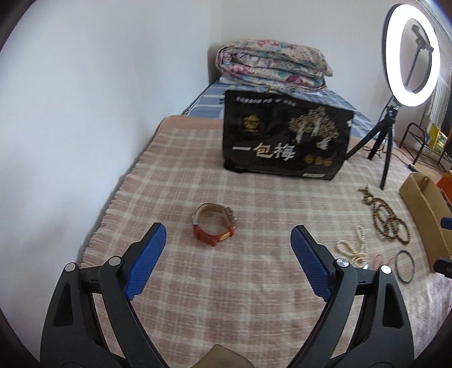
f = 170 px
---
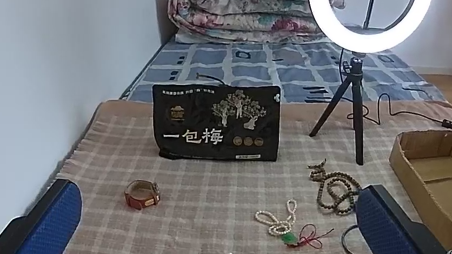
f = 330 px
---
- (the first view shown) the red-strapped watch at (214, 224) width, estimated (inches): 2.3
